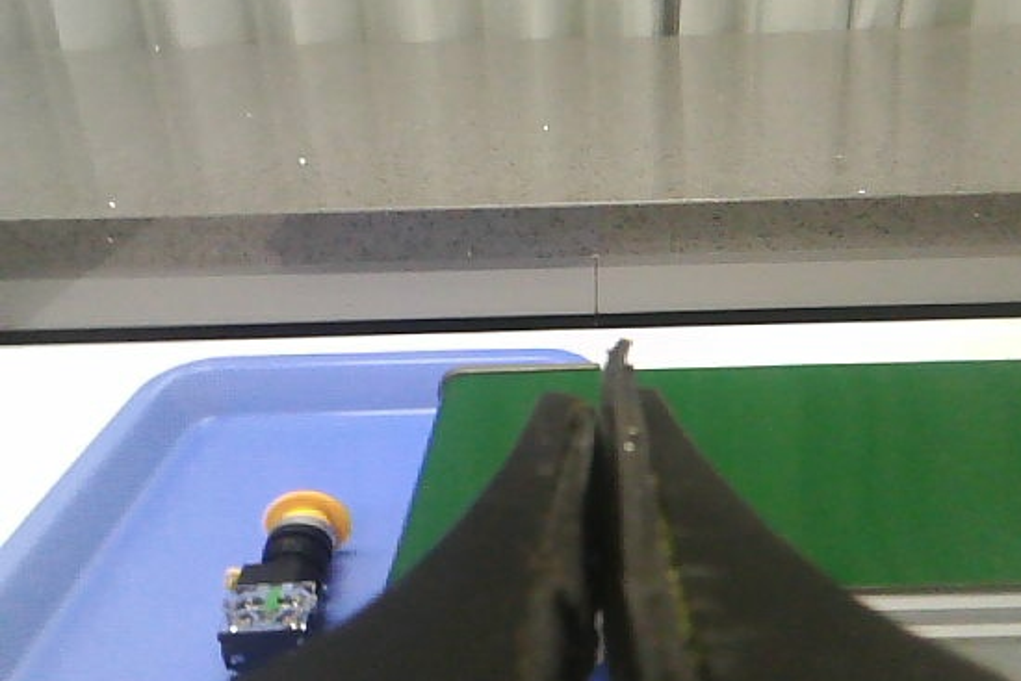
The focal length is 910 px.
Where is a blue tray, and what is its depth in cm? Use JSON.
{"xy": [130, 487], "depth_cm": 47.1}
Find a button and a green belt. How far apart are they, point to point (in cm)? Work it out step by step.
Button: pixel (284, 581), depth ≈ 37.9 cm
Green belt: pixel (854, 459), depth ≈ 38.1 cm
Offset across the image ≈ 24.2 cm
Depth offset = 38.1 - 37.9 = 0.2 cm
Distance = √(offset across the image² + depth offset²) = √(24.2² + 0.2²) = 24.2 cm
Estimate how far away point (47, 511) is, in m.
0.42
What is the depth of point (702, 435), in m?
0.40
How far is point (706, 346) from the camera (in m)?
0.61
